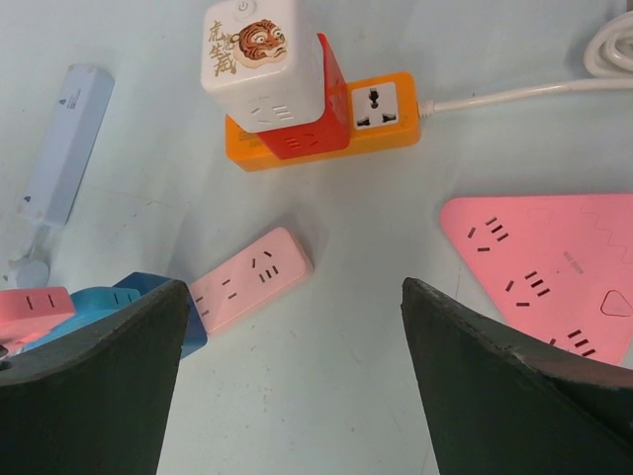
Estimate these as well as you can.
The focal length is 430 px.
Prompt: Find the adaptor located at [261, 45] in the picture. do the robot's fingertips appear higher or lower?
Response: lower

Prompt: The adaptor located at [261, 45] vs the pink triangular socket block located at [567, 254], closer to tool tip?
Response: the adaptor

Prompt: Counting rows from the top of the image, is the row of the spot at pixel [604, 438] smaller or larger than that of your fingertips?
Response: larger

